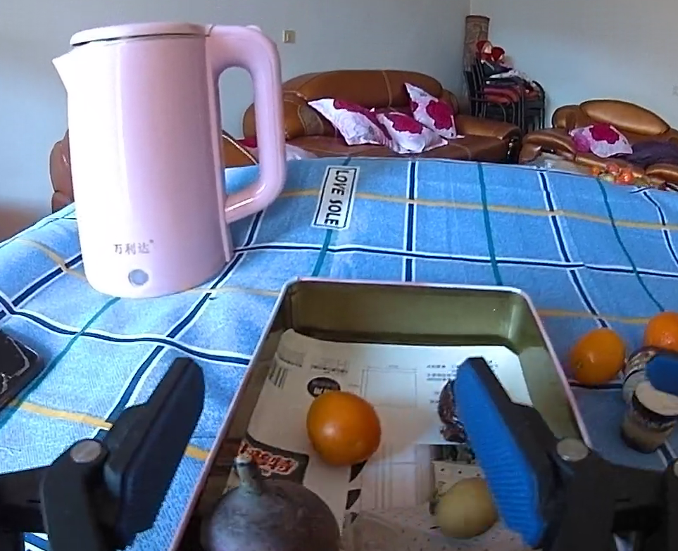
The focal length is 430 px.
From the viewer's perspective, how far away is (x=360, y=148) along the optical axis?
7.112ft

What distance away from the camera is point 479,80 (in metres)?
3.644

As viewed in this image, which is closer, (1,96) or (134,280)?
(134,280)

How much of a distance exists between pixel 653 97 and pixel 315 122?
3.241 m

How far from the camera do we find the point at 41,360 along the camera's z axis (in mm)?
237

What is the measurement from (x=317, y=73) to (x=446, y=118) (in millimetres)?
1040

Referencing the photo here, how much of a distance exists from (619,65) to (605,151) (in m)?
1.236

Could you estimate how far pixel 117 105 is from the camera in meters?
0.267

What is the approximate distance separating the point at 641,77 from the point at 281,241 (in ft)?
13.978

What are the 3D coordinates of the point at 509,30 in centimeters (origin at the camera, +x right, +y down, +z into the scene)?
(179.0, -250.5, 368.2)

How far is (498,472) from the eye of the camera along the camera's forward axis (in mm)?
88

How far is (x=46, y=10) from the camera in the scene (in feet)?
4.620

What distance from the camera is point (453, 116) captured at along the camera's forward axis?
10.201ft

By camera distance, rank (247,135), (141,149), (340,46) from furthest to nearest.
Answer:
(340,46) > (247,135) > (141,149)

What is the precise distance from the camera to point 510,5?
11.699 feet

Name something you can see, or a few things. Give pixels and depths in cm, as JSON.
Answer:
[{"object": "pink kettle", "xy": [158, 159], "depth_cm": 29.5}, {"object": "orange", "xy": [344, 428], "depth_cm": 18.2}, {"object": "blue checked desk", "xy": [481, 229], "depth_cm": 40.5}, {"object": "purple fruit", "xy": [270, 542], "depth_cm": 11.7}, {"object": "tin tray", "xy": [538, 339], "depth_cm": 21.5}]

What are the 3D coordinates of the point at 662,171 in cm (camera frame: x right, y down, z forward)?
(245.3, -74.3, 250.1)

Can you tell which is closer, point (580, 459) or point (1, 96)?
point (580, 459)
